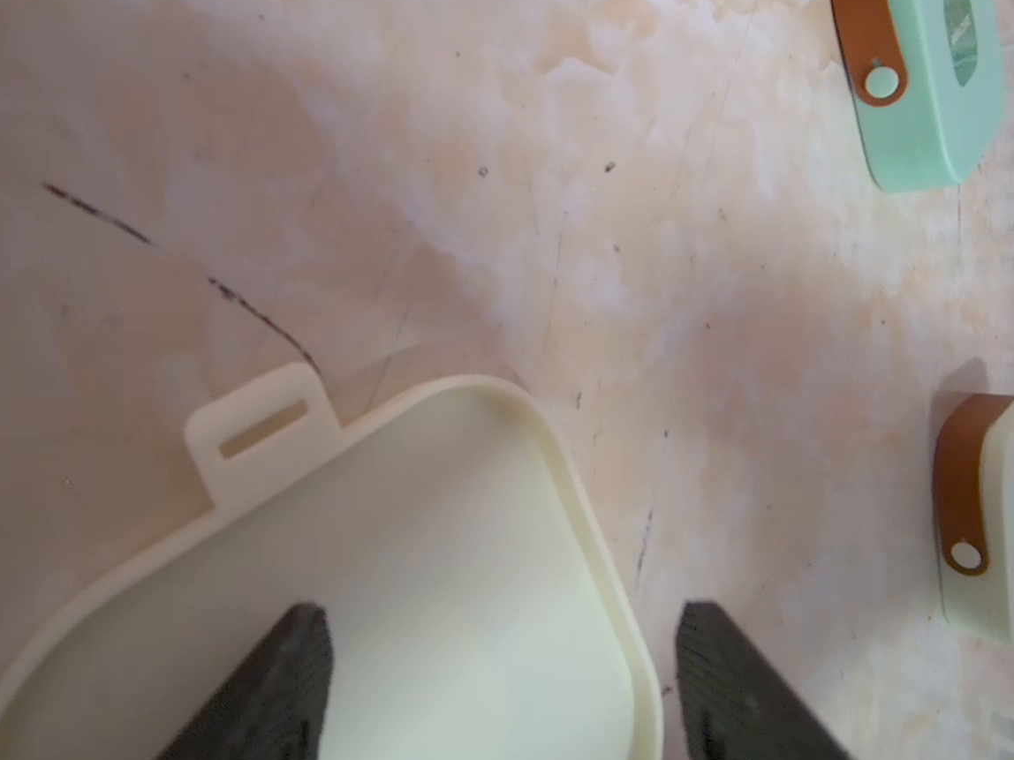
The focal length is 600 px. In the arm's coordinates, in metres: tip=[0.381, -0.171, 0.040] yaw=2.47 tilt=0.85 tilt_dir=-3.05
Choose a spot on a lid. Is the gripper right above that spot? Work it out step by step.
Lid: pixel (494, 704)
Spot straight below the gripper: (419, 589)
Error right in the picture: about 0.018 m
Error up in the picture: about -0.026 m
Picture right, in the arm's axes = (cos(yaw), sin(yaw)) = (cos(2.47), sin(2.47)) = (-0.783, 0.622)
Picture up, in the arm's axes = (-sin(yaw), cos(yaw)) = (-0.622, -0.783)
Move = error right * picture right + error up * picture up = 0.018 * (-0.783, 0.622) + (-0.026) * (-0.622, -0.783) = (0.002, 0.032) m
New position = tip + move = (0.381, -0.171) + (0.002, 0.032) = (0.383, -0.139) m
Distance to move = sqrt(0.002^2 + 0.032^2) = 0.032 m
Lined up (within 0.02 m)? 0.032 >= 0.02, so no
